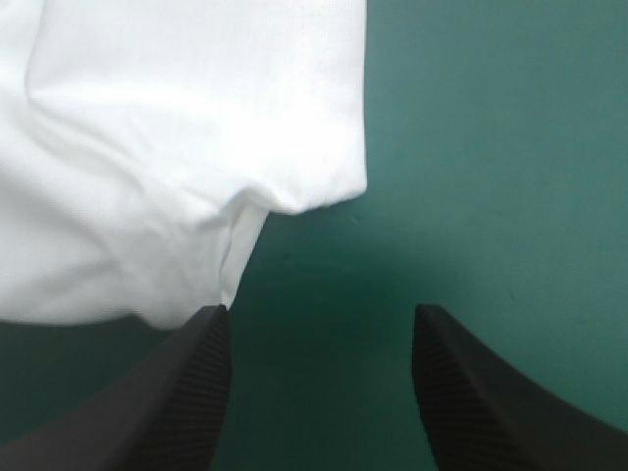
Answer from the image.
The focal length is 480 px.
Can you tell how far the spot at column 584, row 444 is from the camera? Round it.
0.06 m

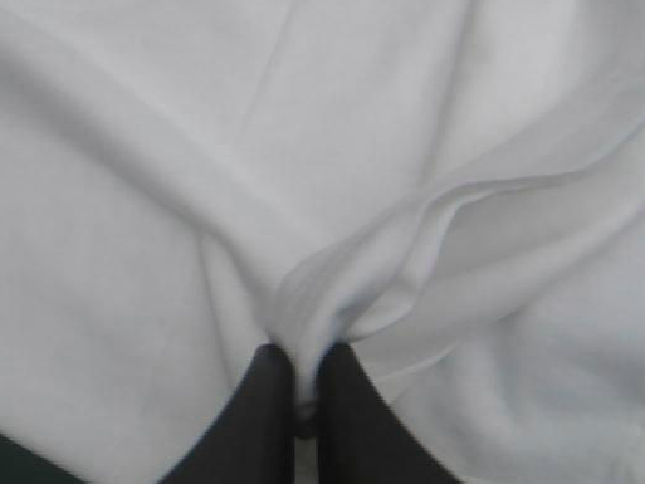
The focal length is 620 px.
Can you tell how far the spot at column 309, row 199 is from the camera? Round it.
0.24 m

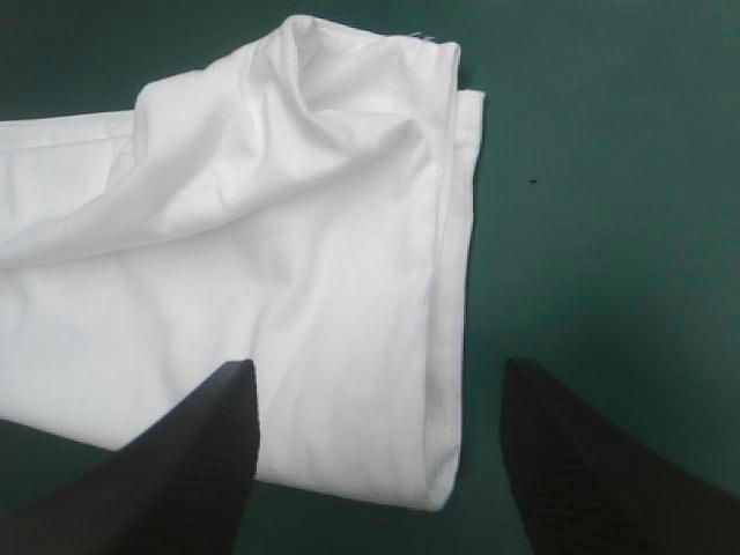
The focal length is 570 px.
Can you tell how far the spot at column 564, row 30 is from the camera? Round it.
0.21 m

